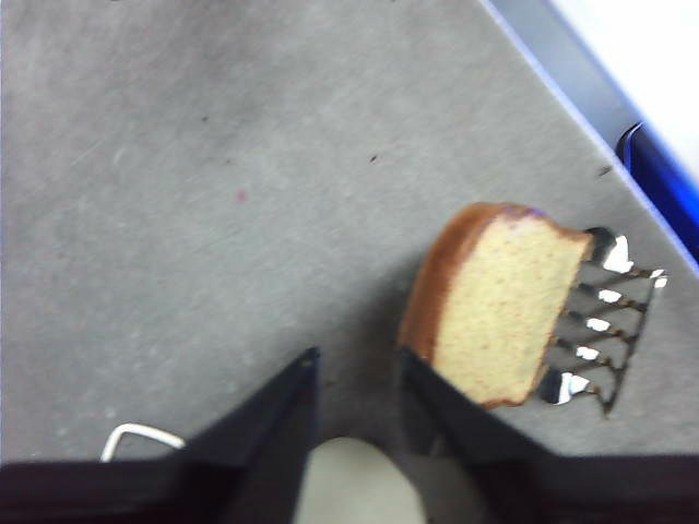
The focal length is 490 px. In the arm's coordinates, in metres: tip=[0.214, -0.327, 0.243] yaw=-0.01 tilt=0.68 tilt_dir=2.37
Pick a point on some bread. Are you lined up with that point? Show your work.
Bread: at (496, 277)
Spot straight below the gripper: (526, 340)
Offset right in the image ≈ -0.001 m
Offset up in the image ≈ 0.033 m
Image right, in the arm's axes = (cos(yaw), sin(yaw)) = (cos(-0.01), sin(-0.01)) = (1.000, -0.010)
Image up, in the arm's axes = (-sin(yaw), cos(yaw)) = (0.010, 1.000)
Move = offset right · image right + offset up · image up = -0.001 · (1.000, -0.010) + 0.033 · (0.010, 1.000) = (-0.001, 0.033) m
New position = tip + move = (0.214, -0.327) + (-0.001, 0.033) = (0.213, -0.294) m
Length of the move = √((-0.001)² + 0.033²) = 0.033 m
Lined up (within 0.02 m)? 0.033 ≥ 0.02, so no
